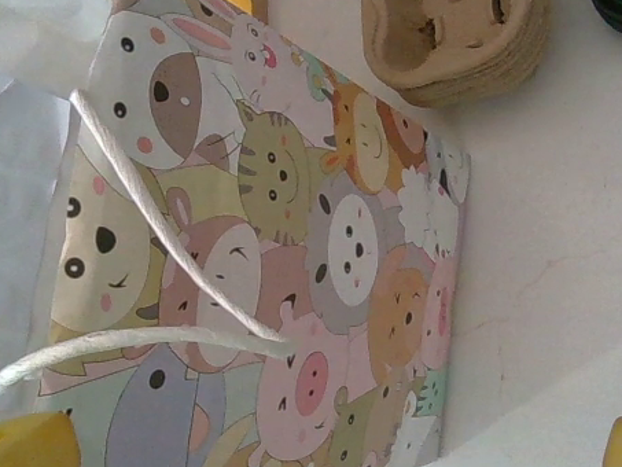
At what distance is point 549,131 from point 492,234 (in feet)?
0.24

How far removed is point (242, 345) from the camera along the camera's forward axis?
16.1 centimetres

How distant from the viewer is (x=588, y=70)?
0.33 m

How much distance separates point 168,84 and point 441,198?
0.21m

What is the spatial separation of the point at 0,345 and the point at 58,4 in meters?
0.15

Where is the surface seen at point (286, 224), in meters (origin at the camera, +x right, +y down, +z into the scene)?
(-0.009, -0.003, 0.198)

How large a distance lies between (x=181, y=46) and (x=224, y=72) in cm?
1.9

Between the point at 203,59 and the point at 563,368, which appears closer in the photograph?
the point at 203,59

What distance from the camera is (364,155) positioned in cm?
25.2

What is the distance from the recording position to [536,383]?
1.030 ft

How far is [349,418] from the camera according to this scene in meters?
0.24

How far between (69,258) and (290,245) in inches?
3.47

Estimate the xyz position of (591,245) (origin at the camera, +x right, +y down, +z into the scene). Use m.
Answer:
(0.164, 0.007, 0.308)

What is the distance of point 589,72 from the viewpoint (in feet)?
1.07

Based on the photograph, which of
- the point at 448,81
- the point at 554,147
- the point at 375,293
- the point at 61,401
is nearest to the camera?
the point at 61,401

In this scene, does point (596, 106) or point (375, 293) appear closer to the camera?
point (375, 293)

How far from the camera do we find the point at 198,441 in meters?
0.16

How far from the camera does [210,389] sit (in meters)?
0.16

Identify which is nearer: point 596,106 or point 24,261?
point 24,261

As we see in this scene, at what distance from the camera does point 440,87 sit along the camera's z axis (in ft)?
1.03

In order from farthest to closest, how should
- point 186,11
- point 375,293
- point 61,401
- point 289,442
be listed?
point 375,293
point 289,442
point 186,11
point 61,401

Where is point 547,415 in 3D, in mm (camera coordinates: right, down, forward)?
(139, 107, 307)
